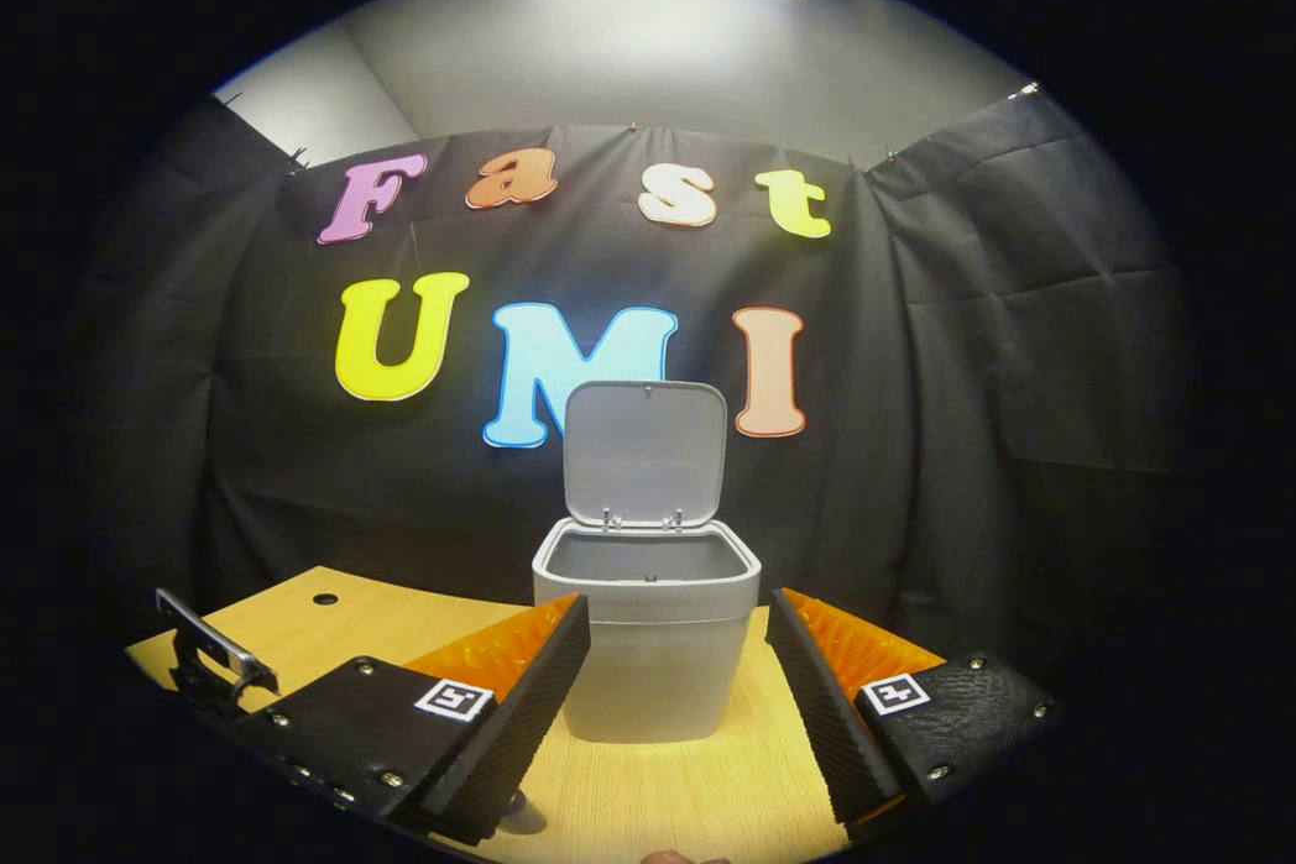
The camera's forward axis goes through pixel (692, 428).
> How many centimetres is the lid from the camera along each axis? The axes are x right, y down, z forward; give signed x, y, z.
(-4.8, -0.2, 47.7)
